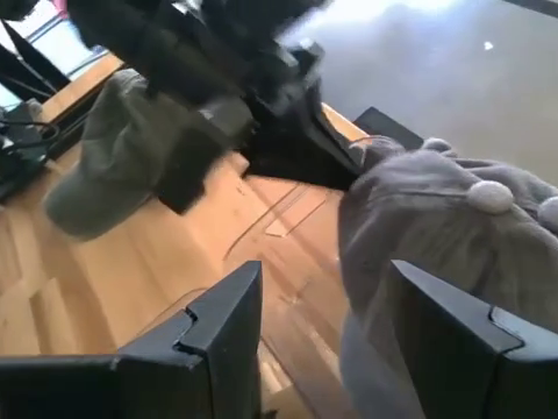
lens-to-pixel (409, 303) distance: 0.087 metres
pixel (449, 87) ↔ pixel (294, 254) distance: 1.396 metres
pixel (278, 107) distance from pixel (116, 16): 0.097 metres
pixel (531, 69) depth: 1.383 metres
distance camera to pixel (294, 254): 0.390 metres
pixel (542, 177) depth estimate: 1.193 metres
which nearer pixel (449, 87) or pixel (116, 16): pixel (116, 16)
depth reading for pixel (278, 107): 0.203 metres
